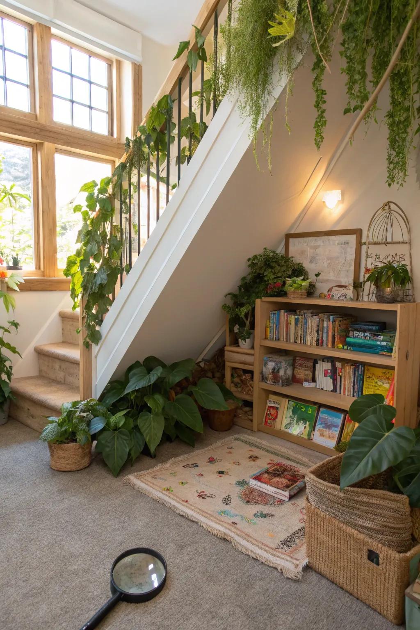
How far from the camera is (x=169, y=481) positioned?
232 cm

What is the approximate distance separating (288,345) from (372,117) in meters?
1.52

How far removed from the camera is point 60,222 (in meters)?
3.91

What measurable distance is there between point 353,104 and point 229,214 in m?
1.02

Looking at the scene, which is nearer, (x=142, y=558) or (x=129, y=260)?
(x=142, y=558)

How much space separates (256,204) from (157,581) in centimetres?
200

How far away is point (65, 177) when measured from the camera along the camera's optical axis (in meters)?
3.94

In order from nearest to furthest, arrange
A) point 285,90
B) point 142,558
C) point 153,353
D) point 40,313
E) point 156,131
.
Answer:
1. point 142,558
2. point 285,90
3. point 156,131
4. point 153,353
5. point 40,313

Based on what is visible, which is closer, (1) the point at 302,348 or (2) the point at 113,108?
(1) the point at 302,348

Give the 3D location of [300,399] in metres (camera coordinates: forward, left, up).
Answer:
(3.02, -0.64, -0.60)

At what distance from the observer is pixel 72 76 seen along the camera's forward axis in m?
3.95

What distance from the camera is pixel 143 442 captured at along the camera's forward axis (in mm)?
2516

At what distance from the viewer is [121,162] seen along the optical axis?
2.63 m

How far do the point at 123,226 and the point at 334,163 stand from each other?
1.50 metres

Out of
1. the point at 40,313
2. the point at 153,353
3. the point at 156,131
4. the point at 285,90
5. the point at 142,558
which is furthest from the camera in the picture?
the point at 40,313

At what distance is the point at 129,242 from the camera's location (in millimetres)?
2676

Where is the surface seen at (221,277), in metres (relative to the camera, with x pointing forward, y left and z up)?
(2.96, -0.08, 0.26)

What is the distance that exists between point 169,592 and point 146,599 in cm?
9

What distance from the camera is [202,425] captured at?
103 inches

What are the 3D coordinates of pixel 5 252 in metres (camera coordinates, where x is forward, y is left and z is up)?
(3.60, 1.71, 0.52)

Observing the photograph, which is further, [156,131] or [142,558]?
[156,131]

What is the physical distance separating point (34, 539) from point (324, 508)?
4.00 ft

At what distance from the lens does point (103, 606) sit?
143cm
